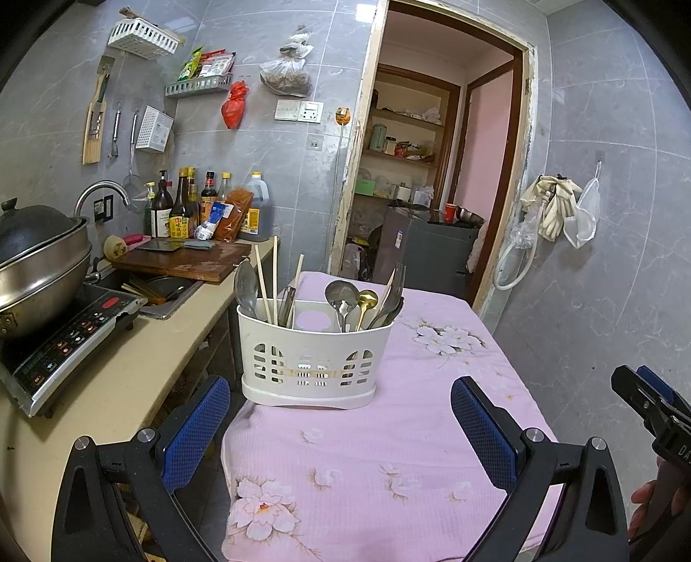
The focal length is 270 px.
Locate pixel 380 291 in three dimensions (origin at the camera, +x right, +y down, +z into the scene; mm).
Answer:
(92, 26, 708)

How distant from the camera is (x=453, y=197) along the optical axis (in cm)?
198.2

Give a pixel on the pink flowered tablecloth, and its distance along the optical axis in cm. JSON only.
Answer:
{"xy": [388, 455], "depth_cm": 26.0}

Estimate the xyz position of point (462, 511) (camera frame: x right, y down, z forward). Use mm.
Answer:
(125, 234, 179)

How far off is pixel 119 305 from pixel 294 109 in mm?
853

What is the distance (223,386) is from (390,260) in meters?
1.558

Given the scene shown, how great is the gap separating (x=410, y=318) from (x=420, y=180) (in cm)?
191.6

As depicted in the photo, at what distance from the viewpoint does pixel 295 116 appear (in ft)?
2.746

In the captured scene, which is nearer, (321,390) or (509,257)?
(321,390)

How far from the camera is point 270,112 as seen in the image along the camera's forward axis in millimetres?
828

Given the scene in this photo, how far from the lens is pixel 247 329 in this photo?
28.5 centimetres

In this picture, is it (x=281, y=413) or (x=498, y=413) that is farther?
(x=281, y=413)

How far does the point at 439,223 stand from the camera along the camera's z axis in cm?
139.4

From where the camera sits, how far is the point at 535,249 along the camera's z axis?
0.928 metres

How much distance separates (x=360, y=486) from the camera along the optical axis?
0.213 meters

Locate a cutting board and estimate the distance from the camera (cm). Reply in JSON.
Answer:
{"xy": [184, 259], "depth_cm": 61.7}

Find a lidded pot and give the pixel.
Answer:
[36, 259]

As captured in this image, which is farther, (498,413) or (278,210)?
(278,210)

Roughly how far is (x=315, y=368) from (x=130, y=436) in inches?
9.87

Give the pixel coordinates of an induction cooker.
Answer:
(67,347)

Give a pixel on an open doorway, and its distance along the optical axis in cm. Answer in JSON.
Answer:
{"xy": [432, 172], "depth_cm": 211.5}

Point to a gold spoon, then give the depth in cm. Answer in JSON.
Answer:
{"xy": [367, 300], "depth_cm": 35.1}

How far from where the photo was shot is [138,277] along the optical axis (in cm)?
59.4
